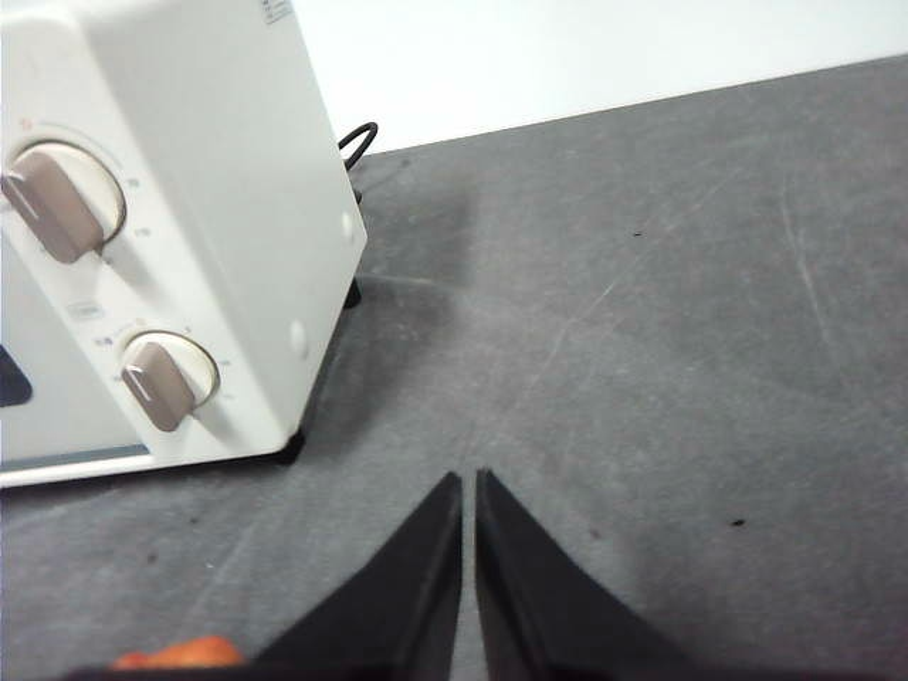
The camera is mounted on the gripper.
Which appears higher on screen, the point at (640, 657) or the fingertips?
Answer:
the fingertips
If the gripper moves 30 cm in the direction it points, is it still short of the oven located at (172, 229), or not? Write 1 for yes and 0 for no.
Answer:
0
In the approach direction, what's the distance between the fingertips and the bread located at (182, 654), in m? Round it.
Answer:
0.07
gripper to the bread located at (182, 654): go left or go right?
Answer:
left
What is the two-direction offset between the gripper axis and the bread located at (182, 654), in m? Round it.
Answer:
left: 0.10, down: 0.12
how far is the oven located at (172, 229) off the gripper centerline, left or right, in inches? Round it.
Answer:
left: 4
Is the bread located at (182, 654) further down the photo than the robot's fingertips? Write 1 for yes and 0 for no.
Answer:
1
